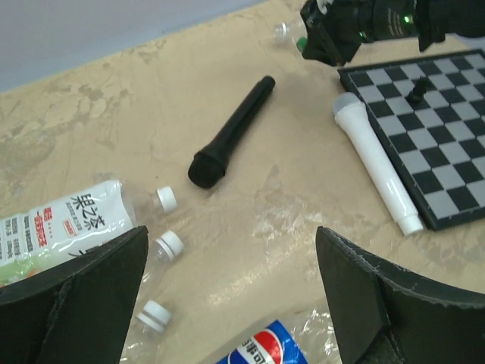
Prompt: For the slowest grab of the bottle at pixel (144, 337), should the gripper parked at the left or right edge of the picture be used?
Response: right

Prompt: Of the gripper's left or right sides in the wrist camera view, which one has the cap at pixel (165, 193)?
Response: left

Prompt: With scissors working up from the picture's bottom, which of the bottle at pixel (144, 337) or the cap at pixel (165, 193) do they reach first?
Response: the bottle

